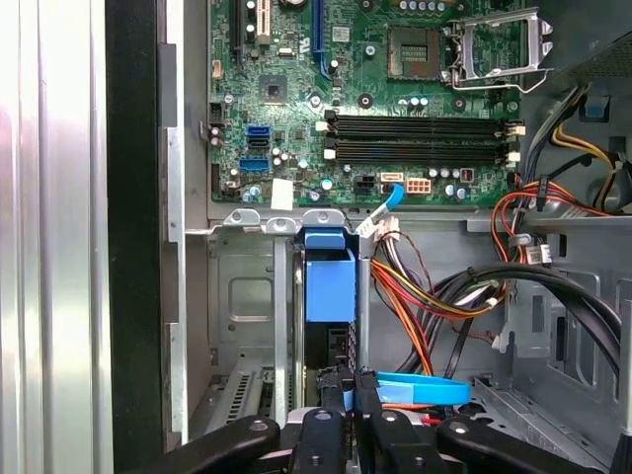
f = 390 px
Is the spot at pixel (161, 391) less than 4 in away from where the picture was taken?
No
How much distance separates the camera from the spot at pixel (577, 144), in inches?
Approximately 10.6 in
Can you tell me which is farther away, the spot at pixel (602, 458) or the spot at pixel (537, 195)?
The spot at pixel (537, 195)
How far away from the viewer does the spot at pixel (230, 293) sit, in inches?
Approximately 12.6 in
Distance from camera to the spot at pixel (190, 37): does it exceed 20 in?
No
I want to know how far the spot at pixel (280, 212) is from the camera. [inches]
Approximately 9.8 in
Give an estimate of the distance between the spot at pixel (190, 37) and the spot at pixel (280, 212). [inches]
Approximately 5.2 in
